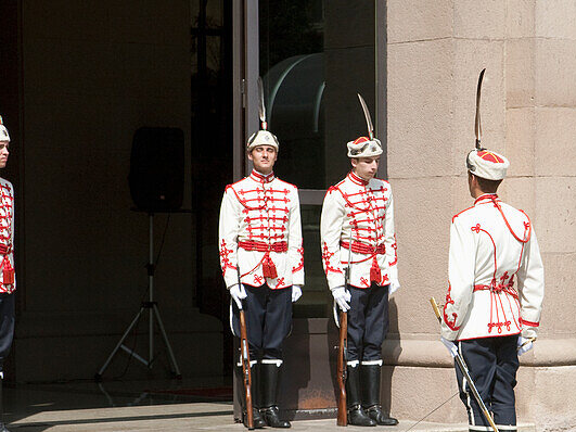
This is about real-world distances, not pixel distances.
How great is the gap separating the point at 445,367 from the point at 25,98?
6413 millimetres

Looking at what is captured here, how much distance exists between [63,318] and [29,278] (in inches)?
21.0

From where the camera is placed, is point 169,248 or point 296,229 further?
point 169,248

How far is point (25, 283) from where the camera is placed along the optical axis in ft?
54.7

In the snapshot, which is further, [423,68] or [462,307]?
[423,68]

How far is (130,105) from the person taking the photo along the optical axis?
688 inches

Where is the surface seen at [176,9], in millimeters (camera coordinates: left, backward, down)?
(1189, -17449, -2208)

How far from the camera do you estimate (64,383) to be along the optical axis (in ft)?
53.2

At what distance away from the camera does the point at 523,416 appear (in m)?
12.0

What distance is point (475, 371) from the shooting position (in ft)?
29.5

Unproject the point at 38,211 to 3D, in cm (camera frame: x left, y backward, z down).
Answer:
(257, -1689, -5)

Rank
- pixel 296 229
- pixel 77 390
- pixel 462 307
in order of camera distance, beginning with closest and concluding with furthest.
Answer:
pixel 462 307 < pixel 296 229 < pixel 77 390

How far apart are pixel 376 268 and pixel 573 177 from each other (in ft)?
5.43

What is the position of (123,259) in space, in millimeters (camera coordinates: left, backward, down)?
(1753, -17339, 470)

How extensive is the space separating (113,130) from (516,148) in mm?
6374

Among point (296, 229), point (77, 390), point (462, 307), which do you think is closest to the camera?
point (462, 307)

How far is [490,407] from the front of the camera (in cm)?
903

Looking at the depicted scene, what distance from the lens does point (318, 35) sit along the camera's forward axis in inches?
500

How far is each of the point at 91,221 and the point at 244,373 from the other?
5900mm

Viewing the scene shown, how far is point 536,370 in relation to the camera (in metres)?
11.9

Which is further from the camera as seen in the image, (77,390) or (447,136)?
(77,390)

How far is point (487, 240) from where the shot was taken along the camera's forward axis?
29.3 feet

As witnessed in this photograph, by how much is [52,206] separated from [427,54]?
586cm
